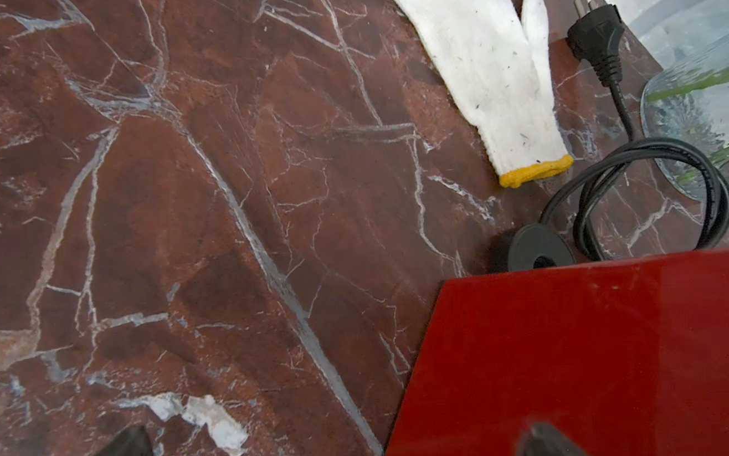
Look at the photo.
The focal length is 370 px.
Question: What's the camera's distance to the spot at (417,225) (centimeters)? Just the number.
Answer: 22.8

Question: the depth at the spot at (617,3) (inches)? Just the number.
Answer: 16.3

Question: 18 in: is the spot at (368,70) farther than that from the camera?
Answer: no

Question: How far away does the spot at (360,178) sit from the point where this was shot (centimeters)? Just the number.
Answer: 21.7

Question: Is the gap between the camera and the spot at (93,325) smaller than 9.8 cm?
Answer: no

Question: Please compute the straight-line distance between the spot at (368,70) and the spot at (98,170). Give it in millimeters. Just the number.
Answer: 161

